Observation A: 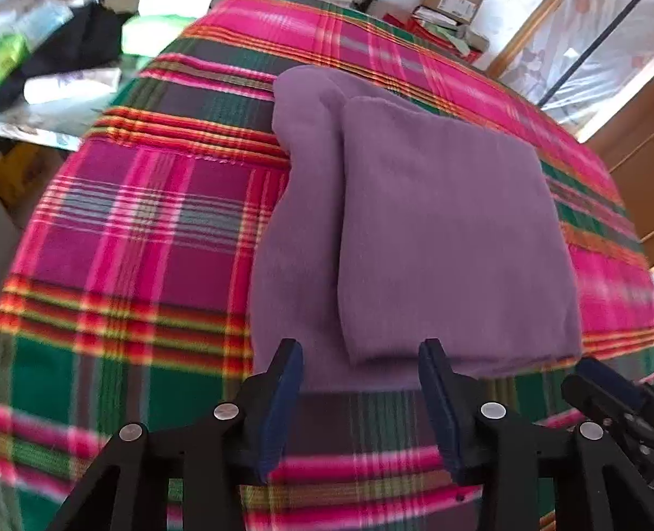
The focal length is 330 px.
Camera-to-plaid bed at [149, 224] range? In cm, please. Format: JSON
{"value_cm": 15.8}
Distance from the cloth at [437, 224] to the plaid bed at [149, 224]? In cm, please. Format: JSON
{"value_cm": 15.0}
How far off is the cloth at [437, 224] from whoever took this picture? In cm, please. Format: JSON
{"value_cm": 16.2}
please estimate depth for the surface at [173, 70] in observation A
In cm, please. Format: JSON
{"value_cm": 20.9}
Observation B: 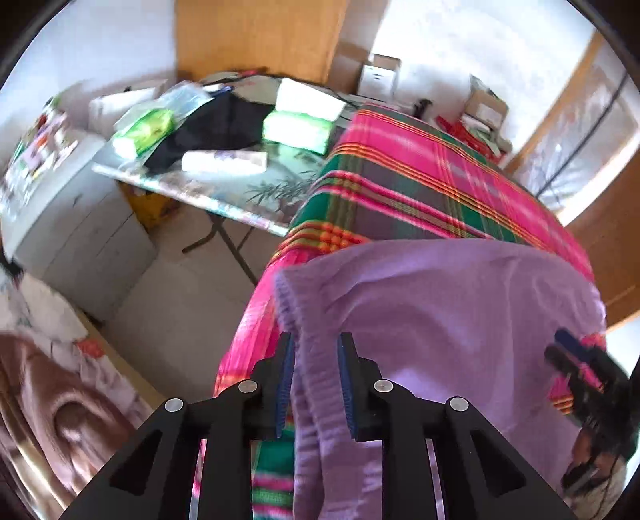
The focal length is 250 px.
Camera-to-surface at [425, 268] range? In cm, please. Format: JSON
{"value_cm": 20.4}
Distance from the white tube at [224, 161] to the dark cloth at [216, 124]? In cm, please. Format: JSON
{"value_cm": 13.1}
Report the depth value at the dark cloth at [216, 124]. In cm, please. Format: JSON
{"value_cm": 40.9}
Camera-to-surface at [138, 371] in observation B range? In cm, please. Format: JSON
{"value_cm": 66.0}
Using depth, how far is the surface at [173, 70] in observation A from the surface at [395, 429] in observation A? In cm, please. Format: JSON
{"value_cm": 28.7}
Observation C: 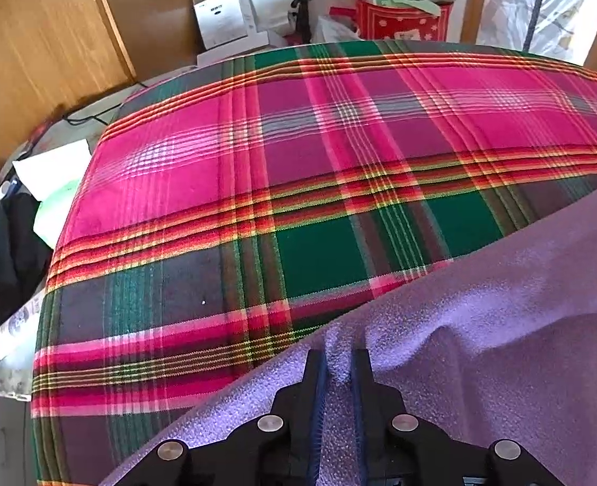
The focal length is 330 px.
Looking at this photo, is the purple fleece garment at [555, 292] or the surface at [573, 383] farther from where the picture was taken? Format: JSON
{"value": "purple fleece garment at [555, 292]"}
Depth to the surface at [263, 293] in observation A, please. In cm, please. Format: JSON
{"value_cm": 14.2}
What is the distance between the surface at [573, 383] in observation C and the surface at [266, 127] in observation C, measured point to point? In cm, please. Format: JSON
{"value_cm": 22.8}
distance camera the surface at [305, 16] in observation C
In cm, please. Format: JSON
{"value_cm": 94.3}
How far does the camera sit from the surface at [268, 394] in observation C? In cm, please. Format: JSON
{"value_cm": 11.2}
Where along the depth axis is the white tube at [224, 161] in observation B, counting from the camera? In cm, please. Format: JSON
{"value_cm": 37.2}
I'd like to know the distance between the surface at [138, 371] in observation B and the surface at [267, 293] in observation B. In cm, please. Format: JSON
{"value_cm": 85.0}
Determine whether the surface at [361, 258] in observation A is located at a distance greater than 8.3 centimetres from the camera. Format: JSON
{"value": true}
